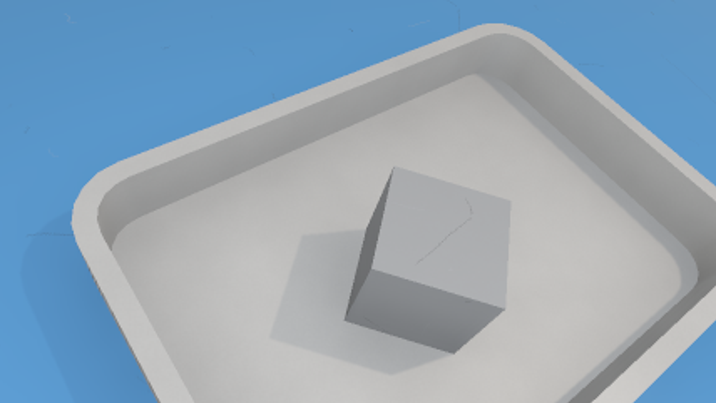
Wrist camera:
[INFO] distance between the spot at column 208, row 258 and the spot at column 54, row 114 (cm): 9
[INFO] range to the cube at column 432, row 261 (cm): 15
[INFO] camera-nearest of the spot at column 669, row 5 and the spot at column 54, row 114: spot at column 54, row 114
